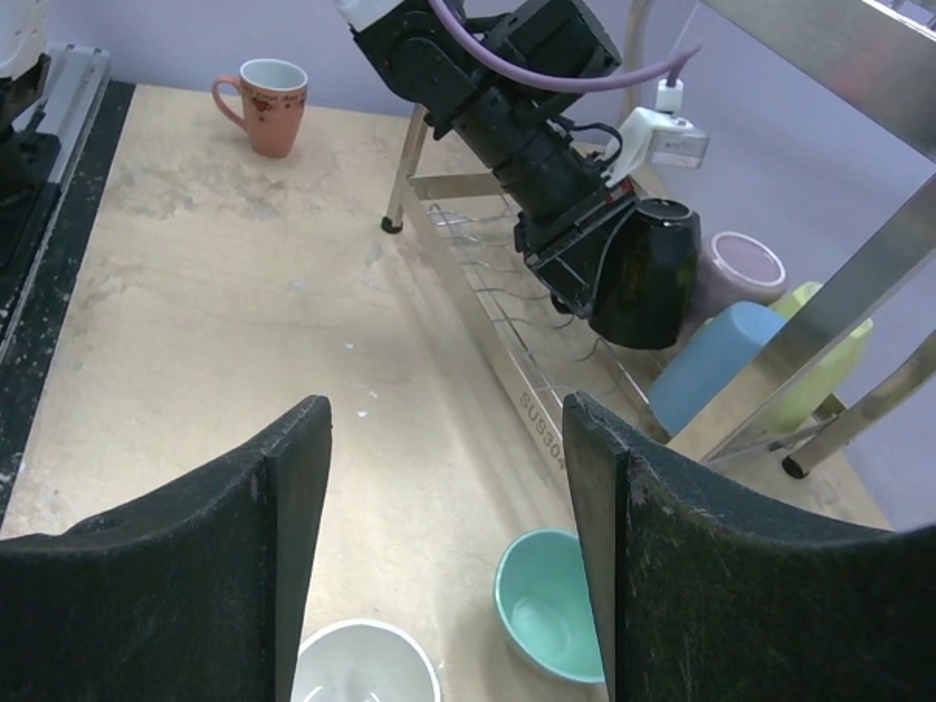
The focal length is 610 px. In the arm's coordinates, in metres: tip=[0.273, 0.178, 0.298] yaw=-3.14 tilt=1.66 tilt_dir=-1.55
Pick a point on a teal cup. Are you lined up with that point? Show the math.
Teal cup: pixel (541, 585)
Where the gripper would land if lowered vertically: (339, 684)
Error right in the image ~ 0.128 m
Error up in the image ~ 0.072 m
Image right, in the arm's axes = (cos(yaw), sin(yaw)) = (cos(-3.14), sin(-3.14)) = (-1.000, -0.002)
Image up, in the arm's axes = (-sin(yaw), cos(yaw)) = (0.002, -1.000)
Move = error right * image right + error up * image up = 0.128 * (-1.000, -0.002) + 0.072 * (0.002, -1.000) = (-0.128, -0.072) m
Goal = tip + move = (0.273, 0.178) + (-0.128, -0.072) = (0.145, 0.106) m
Length of the move = sqrt((-0.128)**2 + (-0.072)**2) = 0.147 m
Lined up (within 0.02 m)? 0.147 >= 0.02, so no
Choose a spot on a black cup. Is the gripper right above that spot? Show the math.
Black cup: pixel (651, 259)
Where the gripper would land if lowered vertically: (339, 684)
Error right in the image ~ 0.191 m
Error up in the image ~ 0.274 m
Image right, in the arm's axes = (cos(yaw), sin(yaw)) = (cos(-3.14), sin(-3.14)) = (-1.000, -0.002)
Image up, in the arm's axes = (-sin(yaw), cos(yaw)) = (0.002, -1.000)
Move = error right * image right + error up * image up = 0.191 * (-1.000, -0.002) + 0.274 * (0.002, -1.000) = (-0.190, -0.274) m
Goal = tip + move = (0.273, 0.178) + (-0.190, -0.274) = (0.083, -0.096) m
Length of the move = sqrt((-0.190)**2 + (-0.274)**2) = 0.333 m
Lined up (within 0.02 m)? 0.333 >= 0.02, so no
